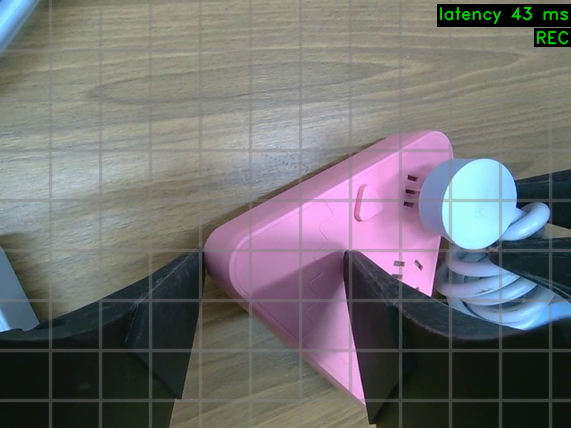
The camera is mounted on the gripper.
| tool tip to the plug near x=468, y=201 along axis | 0.8 centimetres |
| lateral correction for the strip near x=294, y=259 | right: 0.9 centimetres |
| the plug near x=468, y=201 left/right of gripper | right |
